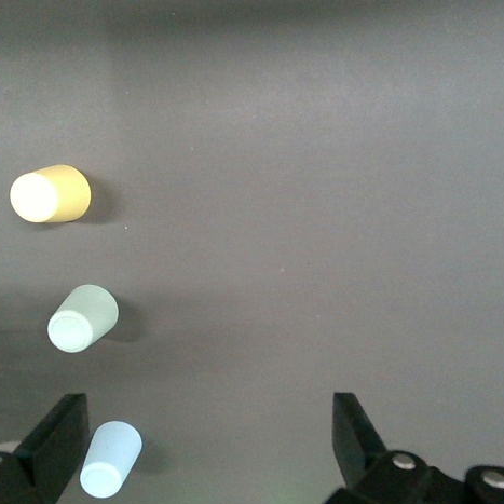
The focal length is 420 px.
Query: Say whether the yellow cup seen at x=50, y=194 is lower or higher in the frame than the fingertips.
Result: higher
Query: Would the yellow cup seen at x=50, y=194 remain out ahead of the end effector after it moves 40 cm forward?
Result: no
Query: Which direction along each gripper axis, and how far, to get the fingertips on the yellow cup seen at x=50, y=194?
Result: 19.3 cm left, 9.8 cm up and 33.1 cm forward
